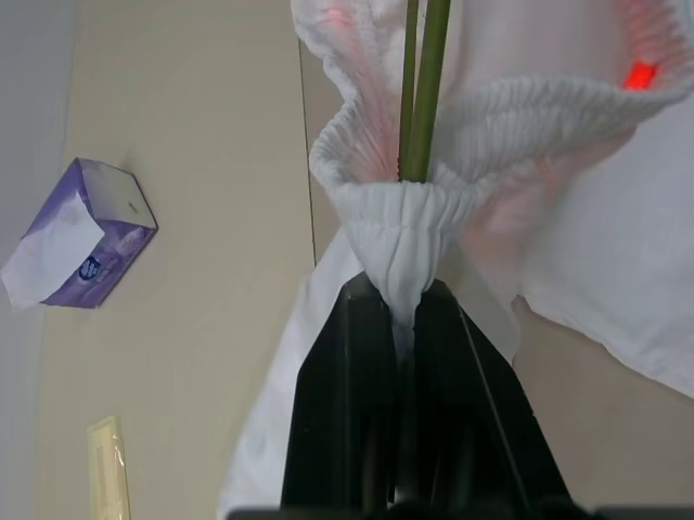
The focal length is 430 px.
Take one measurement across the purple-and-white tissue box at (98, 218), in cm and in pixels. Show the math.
Physical size ≈ 14.9 cm
Endpoints: (43, 303), (129, 173)
Size in the image = √((129 − 43)² + (303 − 173)²) = 156 px
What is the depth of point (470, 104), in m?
0.078
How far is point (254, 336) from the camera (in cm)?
31.1
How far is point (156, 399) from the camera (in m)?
0.365
